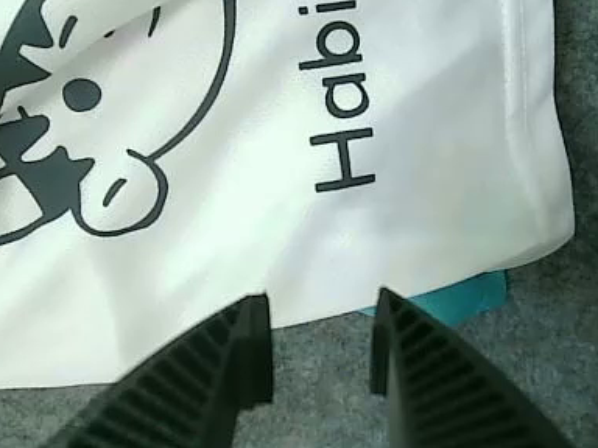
Would you say the white shirt @ [130, 84] sits under 10 centimeters away from the camera? Yes or no?
=> no
Can you tell how far pixel [343, 405] is from the camera, in centimetres?
=> 25.1 centimeters
If I drew a straight line from pixel [439, 140] to the white shirt @ [130, 84], how long would it be, in centimetres?
=> 9.2 centimeters
what is distance of pixel [416, 232] to the camera
Use centimetres.
=> 20.6 centimeters
How far off is pixel [416, 232] from pixel [39, 343], in centimetres?
=> 12.1 centimeters
Estimate how far pixel [105, 73] lies from pixel [214, 2] in the physical scene. Use centimetres.
=> 3.9 centimeters
Depth reading at pixel [105, 73], in centimetres?
=> 20.6 centimeters
Pixel [343, 405] is how far from pixel [595, 392], in centimetres?
=> 8.6 centimeters
